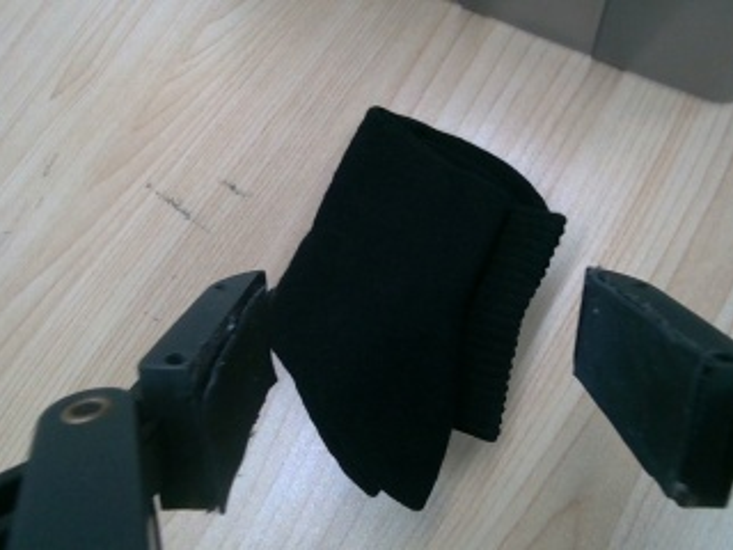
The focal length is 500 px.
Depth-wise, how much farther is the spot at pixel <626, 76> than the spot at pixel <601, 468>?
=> About 27 millimeters further away.
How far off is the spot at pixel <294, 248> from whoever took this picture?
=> Roughly 200 millimeters from the viewpoint.
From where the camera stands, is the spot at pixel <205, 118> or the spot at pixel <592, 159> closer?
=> The spot at pixel <592, 159> is nearer the lens.
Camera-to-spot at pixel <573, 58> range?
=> 191 millimeters, roughly.
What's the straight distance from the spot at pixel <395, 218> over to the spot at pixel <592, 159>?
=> Around 76 millimeters.
